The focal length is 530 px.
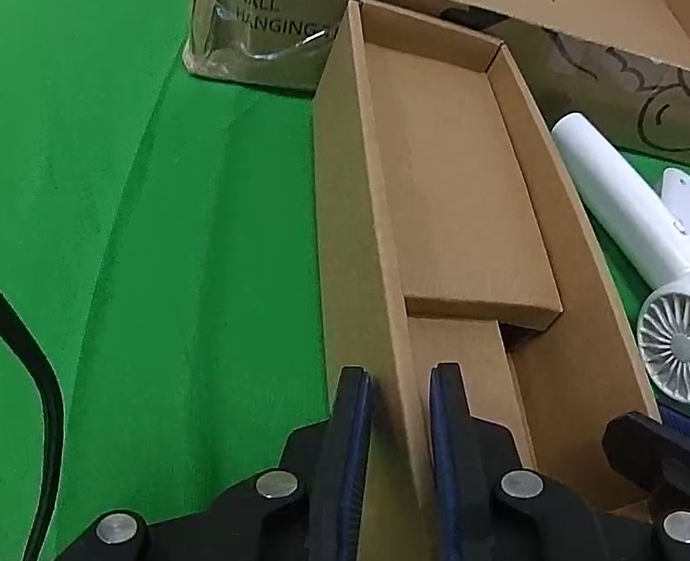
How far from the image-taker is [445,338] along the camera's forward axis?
182mm

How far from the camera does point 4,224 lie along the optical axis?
22.7cm

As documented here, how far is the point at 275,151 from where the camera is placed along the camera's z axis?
27.4cm

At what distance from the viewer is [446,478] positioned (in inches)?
3.32

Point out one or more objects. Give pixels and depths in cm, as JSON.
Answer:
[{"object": "long narrow brown cardboard box", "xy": [455, 195], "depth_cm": 20.4}, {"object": "green table", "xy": [15, 161], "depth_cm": 24.7}]

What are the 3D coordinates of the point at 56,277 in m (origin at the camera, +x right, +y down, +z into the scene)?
(-0.133, 0.001, 0.218)

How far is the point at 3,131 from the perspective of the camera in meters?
0.257

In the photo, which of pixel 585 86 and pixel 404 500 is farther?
pixel 585 86

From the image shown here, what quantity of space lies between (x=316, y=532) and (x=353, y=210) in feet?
0.403

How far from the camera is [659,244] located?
245 mm

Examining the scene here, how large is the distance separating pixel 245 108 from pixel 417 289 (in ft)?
0.559

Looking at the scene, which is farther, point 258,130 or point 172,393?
point 258,130

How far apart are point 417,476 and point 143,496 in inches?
4.75

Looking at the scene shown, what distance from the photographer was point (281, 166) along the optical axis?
270 mm

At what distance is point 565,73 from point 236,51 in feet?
0.636

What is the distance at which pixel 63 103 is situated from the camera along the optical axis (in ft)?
0.901

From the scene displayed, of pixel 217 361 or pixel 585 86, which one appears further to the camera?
pixel 585 86

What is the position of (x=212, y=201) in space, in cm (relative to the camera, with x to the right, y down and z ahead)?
(-6.5, -3.8, 25.2)
